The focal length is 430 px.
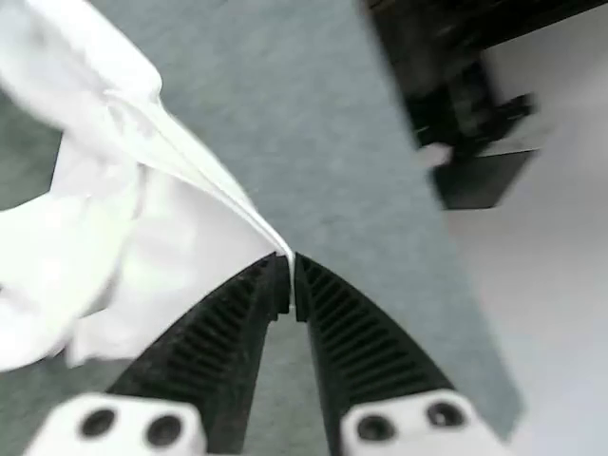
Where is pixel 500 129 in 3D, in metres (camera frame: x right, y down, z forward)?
(0.606, -0.278, 1.306)

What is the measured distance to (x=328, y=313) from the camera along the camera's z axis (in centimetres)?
10.9

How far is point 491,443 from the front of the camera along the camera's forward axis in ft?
0.229

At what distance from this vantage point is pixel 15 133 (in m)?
0.283

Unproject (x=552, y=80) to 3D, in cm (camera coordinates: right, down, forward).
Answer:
(71.7, -40.1, 122.4)

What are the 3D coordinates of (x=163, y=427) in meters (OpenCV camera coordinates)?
(-0.023, 0.036, 0.075)

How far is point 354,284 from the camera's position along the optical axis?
1.438 ft

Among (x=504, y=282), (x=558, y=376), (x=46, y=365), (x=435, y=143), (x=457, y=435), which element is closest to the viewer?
(x=457, y=435)

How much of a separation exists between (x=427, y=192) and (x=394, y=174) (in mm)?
55

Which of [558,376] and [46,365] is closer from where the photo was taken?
[46,365]

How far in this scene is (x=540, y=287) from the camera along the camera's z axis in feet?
2.731

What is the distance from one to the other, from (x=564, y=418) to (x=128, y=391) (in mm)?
737

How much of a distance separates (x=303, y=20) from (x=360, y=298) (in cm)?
36.7

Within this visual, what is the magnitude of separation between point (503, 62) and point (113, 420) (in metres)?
1.549

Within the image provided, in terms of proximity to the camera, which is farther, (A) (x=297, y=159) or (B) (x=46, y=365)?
(A) (x=297, y=159)

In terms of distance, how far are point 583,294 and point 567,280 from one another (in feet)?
0.150

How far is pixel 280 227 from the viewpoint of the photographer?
39.1 cm

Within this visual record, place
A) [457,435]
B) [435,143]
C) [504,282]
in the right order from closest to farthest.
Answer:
[457,435] → [504,282] → [435,143]

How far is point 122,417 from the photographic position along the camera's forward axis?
0.243ft

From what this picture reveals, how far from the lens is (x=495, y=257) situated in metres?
0.953

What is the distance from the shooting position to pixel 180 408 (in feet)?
0.250

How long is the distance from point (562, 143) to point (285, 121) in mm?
988

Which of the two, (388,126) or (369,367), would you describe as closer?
(369,367)
